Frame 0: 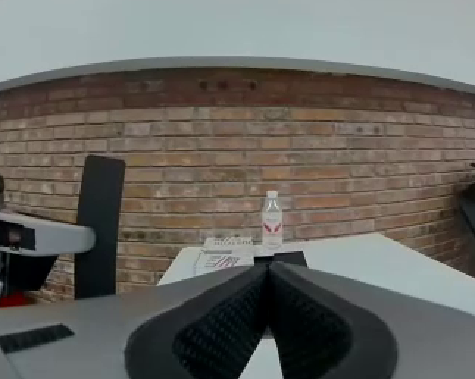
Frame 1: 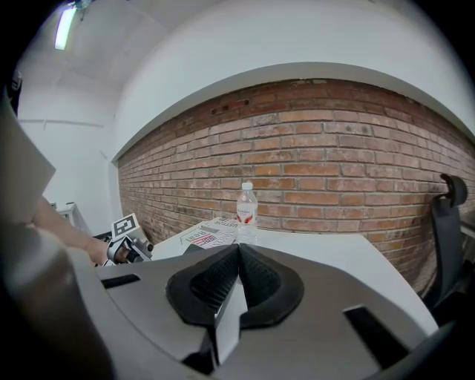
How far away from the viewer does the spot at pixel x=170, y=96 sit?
50 cm.
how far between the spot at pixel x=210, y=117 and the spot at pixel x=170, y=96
29 cm.
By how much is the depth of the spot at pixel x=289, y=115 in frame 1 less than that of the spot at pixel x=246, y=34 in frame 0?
24 cm.
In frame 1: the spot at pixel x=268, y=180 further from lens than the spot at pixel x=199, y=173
No.
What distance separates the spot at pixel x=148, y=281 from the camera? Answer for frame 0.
90 cm.
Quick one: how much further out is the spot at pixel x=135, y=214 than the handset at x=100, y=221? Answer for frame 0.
64 cm.
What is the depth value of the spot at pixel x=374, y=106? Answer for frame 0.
80 cm.
